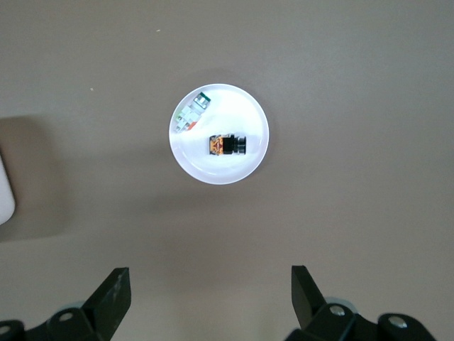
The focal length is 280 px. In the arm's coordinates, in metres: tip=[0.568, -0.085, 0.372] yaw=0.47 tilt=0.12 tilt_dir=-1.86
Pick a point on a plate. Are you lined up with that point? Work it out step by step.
Plate: at (248, 163)
Spot straight below the gripper: (237, 163)
Gap right in the image ≈ 0.022 m
Gap up in the image ≈ -0.001 m
Image right, in the arm's axes = (cos(yaw), sin(yaw)) = (cos(0.47), sin(0.47)) = (0.892, 0.453)
Image up, in the arm's axes = (-sin(yaw), cos(yaw)) = (-0.453, 0.892)
Move = gap right * image right + gap up * image up = 0.022 * (0.892, 0.453) + (-0.001) * (-0.453, 0.892) = (0.020, 0.009) m
New position = tip + move = (0.568, -0.085) + (0.020, 0.009) = (0.588, -0.076) m
Distance to move = sqrt(0.020^2 + 0.009^2) = 0.022 m
Lined up (within 0.02 m)? 0.022 >= 0.02, so no
